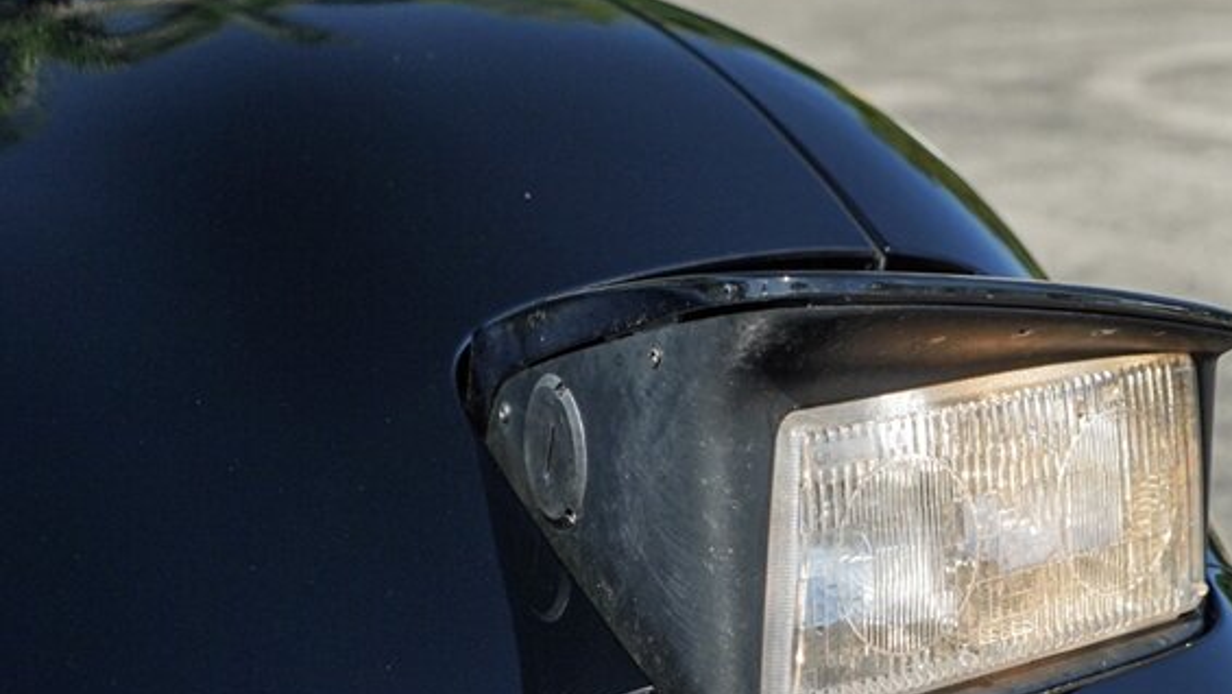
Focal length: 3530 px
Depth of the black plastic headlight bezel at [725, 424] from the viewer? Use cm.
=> 110.5cm
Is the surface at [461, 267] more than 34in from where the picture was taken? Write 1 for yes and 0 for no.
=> 1
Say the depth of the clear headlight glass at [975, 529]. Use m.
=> 1.173m
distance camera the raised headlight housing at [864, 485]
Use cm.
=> 114.1cm
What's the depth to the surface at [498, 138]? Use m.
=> 1.297m
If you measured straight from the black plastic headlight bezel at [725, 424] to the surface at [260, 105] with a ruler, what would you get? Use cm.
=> 28.8cm
